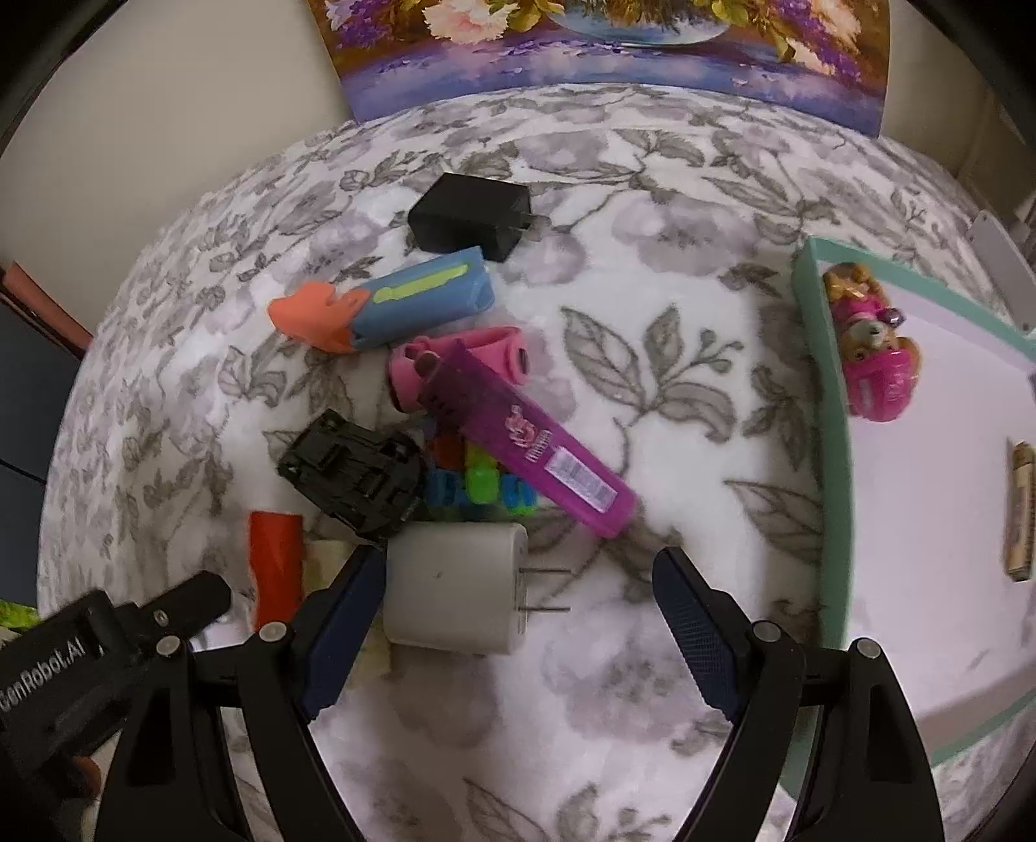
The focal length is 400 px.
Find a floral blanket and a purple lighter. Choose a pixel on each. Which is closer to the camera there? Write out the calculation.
Floral blanket: pixel (653, 299), depth: about 16.2 cm
Purple lighter: pixel (465, 396), depth: about 10.3 cm
Compare the depths: 10.3 < 16.2
Closer to the camera: purple lighter
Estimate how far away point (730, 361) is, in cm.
14.6
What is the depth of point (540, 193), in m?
0.19
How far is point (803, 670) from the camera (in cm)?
5.4
